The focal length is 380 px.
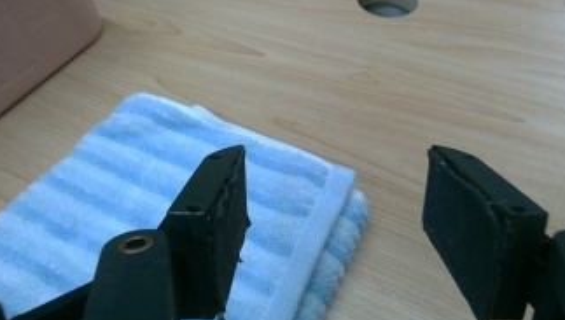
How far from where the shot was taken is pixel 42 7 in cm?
23.9

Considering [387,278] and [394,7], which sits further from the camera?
[394,7]

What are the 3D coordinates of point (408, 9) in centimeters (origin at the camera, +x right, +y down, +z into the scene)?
(10.0, -12.0, 29.3)

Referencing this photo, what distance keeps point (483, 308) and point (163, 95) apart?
0.736 feet

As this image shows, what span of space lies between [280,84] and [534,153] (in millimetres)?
157

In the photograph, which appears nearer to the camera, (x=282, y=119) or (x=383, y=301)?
(x=383, y=301)

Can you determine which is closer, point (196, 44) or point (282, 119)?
point (282, 119)

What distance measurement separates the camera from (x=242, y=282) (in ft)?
0.535

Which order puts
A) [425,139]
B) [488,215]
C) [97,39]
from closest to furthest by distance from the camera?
[488,215] → [425,139] → [97,39]

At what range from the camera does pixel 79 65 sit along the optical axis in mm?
273

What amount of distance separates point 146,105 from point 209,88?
0.050 m

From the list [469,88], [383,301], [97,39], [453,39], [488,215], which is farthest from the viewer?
[97,39]

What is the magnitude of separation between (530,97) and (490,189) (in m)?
0.201

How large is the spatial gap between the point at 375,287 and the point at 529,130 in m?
0.137

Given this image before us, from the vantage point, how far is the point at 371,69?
254 millimetres

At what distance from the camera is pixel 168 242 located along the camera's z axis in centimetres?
7.2

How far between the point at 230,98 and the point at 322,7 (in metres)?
0.119

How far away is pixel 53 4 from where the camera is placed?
0.801 feet

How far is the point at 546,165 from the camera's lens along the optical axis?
0.661ft

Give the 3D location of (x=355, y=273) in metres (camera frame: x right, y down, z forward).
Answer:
(0.034, 0.052, 0.174)

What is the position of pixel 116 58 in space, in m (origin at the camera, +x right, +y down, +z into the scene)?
(-0.118, -0.073, 0.275)

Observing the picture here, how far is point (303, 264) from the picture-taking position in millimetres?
158

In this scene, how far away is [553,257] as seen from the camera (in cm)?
6.4
